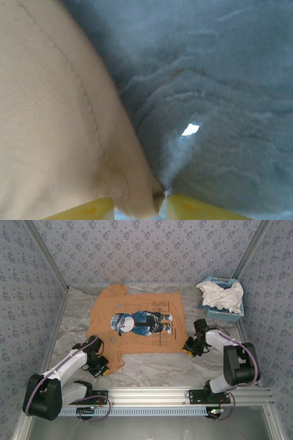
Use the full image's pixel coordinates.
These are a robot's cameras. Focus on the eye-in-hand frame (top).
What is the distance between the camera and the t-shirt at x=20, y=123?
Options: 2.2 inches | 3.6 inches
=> 3.6 inches
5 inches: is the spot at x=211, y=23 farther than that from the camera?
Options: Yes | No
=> No
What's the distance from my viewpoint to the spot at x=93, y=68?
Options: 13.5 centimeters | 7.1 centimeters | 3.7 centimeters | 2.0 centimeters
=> 7.1 centimeters
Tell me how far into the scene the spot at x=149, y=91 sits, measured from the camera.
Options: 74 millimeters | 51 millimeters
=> 74 millimeters
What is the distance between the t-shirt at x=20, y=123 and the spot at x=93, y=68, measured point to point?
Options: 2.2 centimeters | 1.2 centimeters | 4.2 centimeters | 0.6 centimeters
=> 4.2 centimeters
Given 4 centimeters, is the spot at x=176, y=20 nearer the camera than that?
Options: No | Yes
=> No
